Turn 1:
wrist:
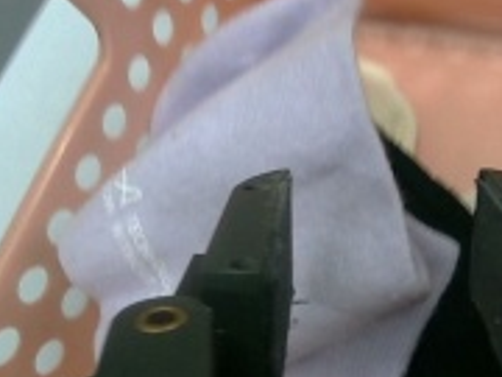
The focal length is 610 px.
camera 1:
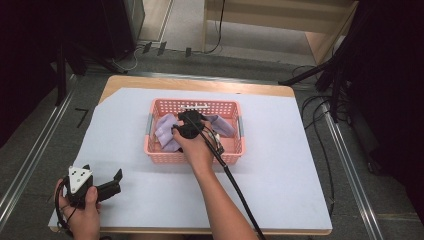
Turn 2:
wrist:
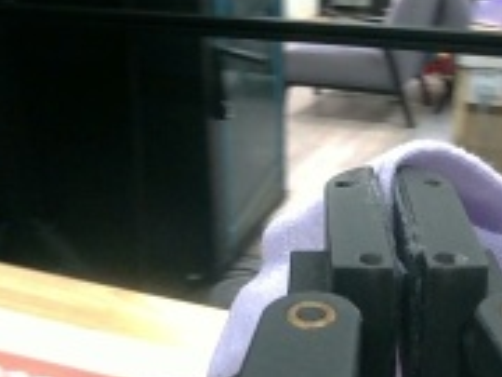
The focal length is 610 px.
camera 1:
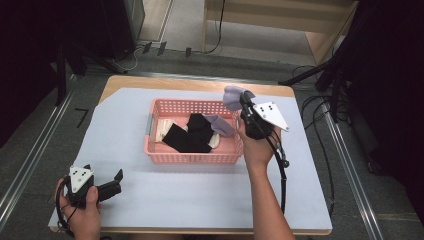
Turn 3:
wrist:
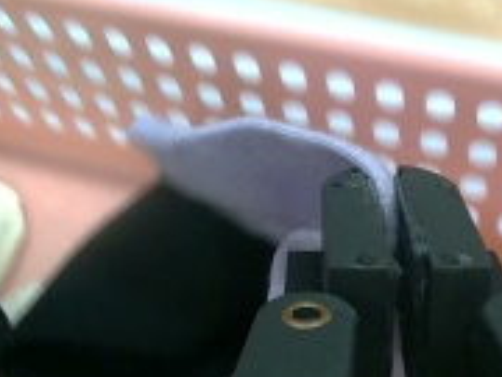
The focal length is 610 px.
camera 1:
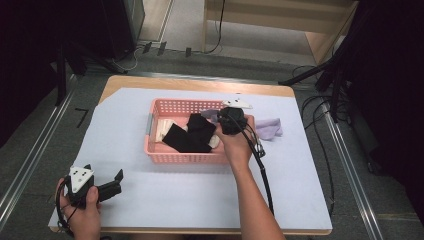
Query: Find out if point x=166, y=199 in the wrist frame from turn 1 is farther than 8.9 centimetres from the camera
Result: yes
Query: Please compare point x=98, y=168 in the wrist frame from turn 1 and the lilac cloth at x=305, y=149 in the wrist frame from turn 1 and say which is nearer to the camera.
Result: the lilac cloth at x=305, y=149 in the wrist frame from turn 1
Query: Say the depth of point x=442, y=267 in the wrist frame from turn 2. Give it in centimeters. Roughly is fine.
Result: 8 centimetres
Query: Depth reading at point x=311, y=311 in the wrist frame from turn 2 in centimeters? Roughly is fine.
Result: 7 centimetres
